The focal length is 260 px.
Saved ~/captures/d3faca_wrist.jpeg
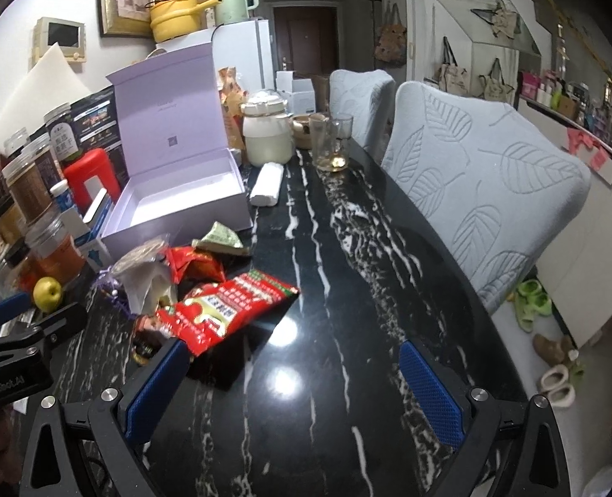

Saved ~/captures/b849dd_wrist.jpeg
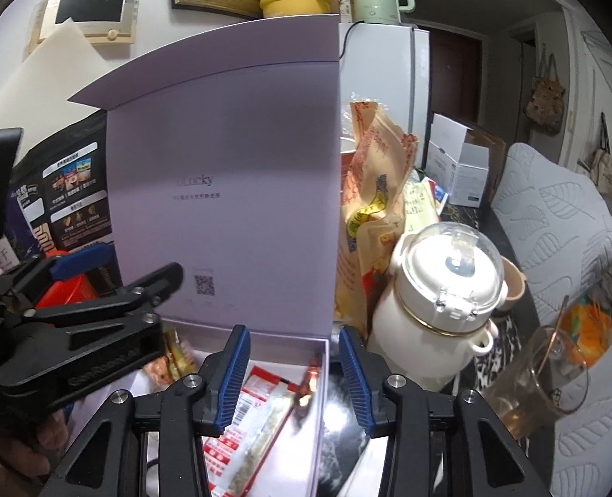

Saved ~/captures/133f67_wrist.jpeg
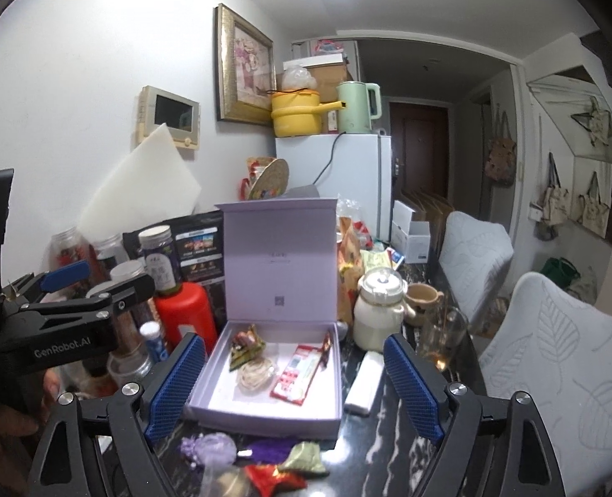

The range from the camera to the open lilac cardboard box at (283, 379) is four hundred two millimetres.
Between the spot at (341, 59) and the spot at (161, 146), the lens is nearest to the spot at (161, 146).
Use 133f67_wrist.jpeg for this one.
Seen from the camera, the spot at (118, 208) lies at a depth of four hundred thirty-two millimetres.
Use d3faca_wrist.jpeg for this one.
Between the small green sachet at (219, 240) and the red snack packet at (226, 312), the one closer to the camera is the red snack packet.
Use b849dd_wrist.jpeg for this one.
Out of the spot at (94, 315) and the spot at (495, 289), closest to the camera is the spot at (94, 315).
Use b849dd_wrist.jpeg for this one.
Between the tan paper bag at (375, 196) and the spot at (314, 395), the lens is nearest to the tan paper bag at (375, 196).
